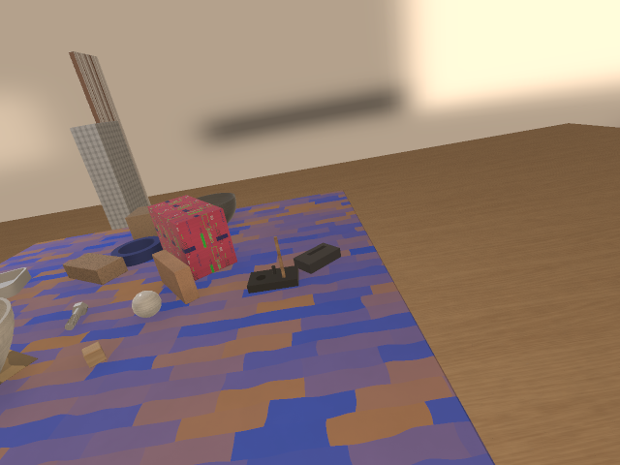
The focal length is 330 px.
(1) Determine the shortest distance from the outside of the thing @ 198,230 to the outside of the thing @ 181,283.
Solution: Approximately 17 millimetres.
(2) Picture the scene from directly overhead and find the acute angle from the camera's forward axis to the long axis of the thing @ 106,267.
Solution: Approximately 59 degrees.
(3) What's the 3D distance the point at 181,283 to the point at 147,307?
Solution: Approximately 56 millimetres.
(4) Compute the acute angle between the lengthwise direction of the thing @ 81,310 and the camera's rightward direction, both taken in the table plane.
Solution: Approximately 72 degrees.
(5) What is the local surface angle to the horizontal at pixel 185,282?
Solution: Approximately 90 degrees.
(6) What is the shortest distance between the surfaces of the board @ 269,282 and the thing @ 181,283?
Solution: Approximately 80 millimetres.
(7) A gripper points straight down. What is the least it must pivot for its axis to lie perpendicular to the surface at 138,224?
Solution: Approximately 90 degrees.
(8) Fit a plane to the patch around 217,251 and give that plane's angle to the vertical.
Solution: Approximately 0 degrees.
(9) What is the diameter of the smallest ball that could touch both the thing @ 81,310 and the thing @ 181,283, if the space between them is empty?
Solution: Approximately 115 millimetres.
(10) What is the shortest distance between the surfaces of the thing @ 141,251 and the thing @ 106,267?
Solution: Approximately 8 millimetres.
